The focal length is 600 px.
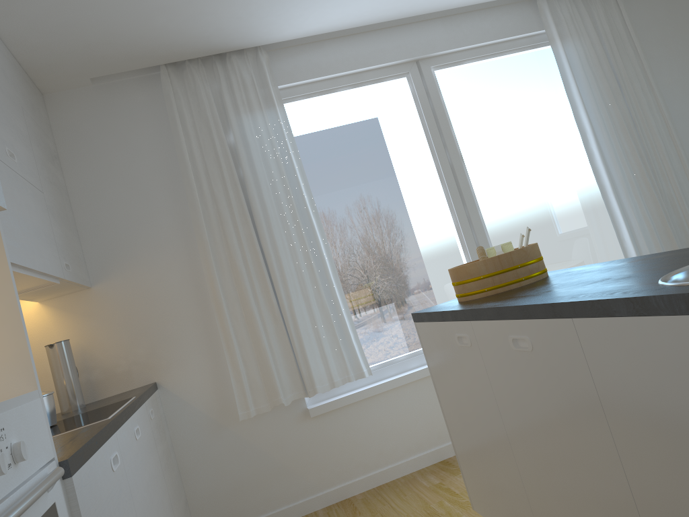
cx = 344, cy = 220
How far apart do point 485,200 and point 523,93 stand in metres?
0.84

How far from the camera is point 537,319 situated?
1584mm

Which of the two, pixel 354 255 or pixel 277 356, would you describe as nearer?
pixel 277 356

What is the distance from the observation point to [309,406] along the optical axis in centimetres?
347

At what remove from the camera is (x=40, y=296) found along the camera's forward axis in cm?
303

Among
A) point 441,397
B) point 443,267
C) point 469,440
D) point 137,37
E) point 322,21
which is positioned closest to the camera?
point 469,440

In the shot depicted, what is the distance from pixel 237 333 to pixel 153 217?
0.83 m

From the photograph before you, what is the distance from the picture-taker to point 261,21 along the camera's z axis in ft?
11.0

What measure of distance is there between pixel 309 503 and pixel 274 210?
1665 mm

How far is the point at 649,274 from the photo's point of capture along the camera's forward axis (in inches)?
57.5

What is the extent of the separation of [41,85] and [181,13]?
96cm

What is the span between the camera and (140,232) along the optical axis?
341cm

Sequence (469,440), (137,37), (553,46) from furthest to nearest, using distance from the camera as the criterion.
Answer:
1. (553,46)
2. (137,37)
3. (469,440)

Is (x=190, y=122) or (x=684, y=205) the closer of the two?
(x=190, y=122)

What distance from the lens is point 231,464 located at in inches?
130

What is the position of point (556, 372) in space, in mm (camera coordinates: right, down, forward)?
(557, 398, 1564)

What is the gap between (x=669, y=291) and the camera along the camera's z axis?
44.9 inches

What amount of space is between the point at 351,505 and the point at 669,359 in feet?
8.29

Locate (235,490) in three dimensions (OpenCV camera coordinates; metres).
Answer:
(-0.60, 1.48, 3.28)

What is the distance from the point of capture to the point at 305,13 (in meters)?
3.41

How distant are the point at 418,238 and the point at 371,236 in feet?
1.04

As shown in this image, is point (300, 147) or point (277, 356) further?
point (300, 147)

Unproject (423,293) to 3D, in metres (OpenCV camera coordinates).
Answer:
(0.50, 0.46, 3.79)
